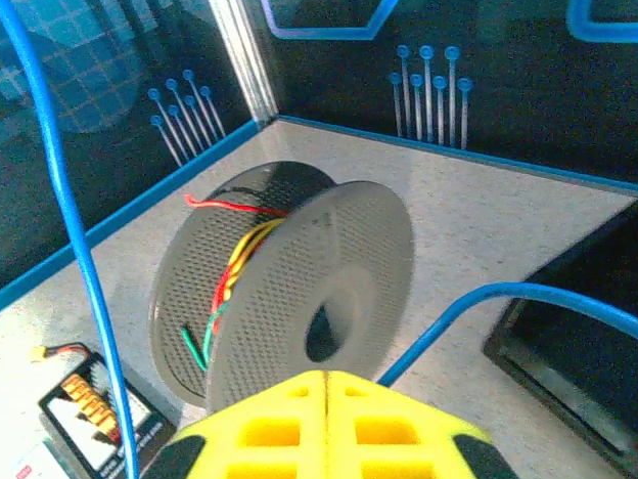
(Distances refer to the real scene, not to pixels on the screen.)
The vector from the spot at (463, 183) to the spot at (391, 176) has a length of 0.099m.
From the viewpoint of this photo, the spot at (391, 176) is 0.558m away.
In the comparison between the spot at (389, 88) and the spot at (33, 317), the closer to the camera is the spot at (33, 317).
